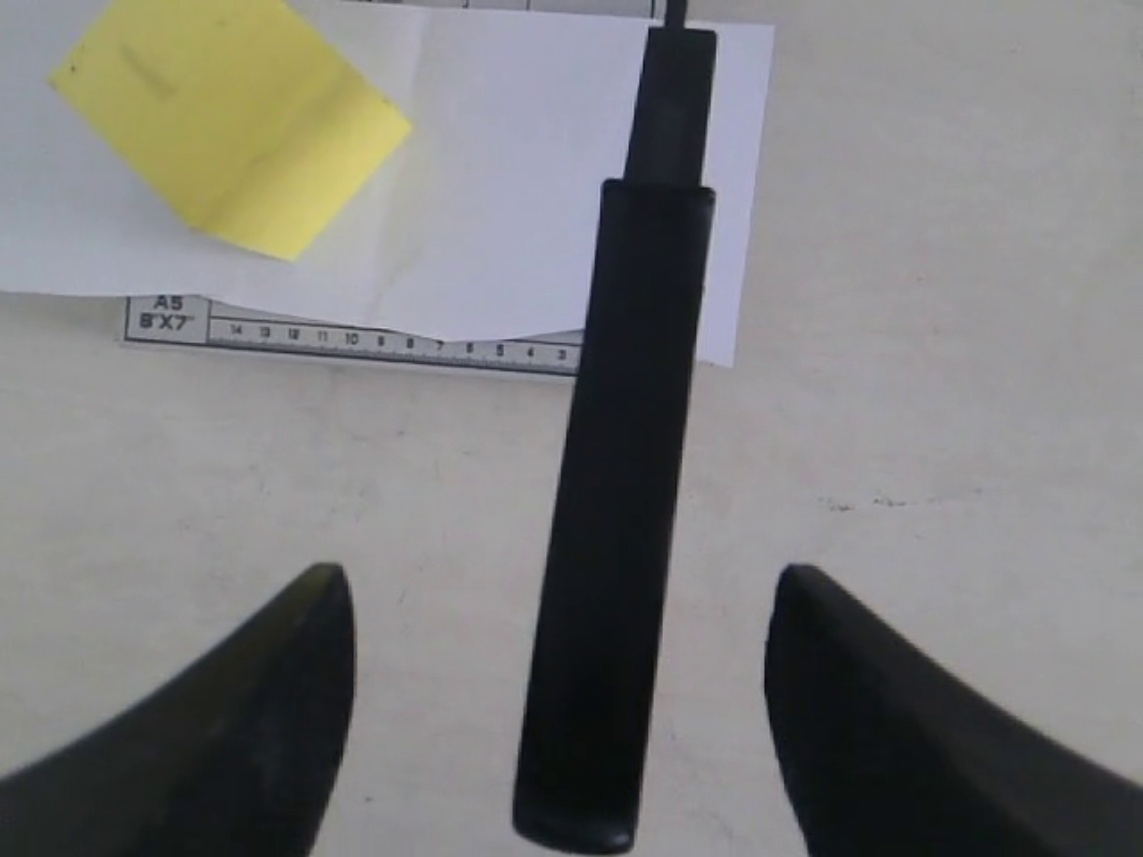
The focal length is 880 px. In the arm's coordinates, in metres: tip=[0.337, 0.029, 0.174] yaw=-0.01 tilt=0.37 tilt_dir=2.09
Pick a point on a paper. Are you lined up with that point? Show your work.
Paper: at (227, 102)
Spot straight below the gripper: (570, 617)
Gap right in the image: about -0.111 m
Gap up in the image: about 0.105 m
Image right, in the arm's axes = (cos(yaw), sin(yaw)) = (cos(-0.01), sin(-0.01)) = (1.000, -0.010)
Image up, in the arm's axes = (-sin(yaw), cos(yaw)) = (0.010, 1.000)
Move = gap right * image right + gap up * image up = -0.111 * (1.000, -0.010) + 0.105 * (0.010, 1.000) = (-0.110, 0.106) m
New position = tip + move = (0.337, 0.029) + (-0.110, 0.106) = (0.227, 0.135) m
Length of the move = sqrt((-0.110)^2 + 0.106^2) = 0.153 m
Lined up (within 0.02 m)? 0.153 >= 0.02, so no
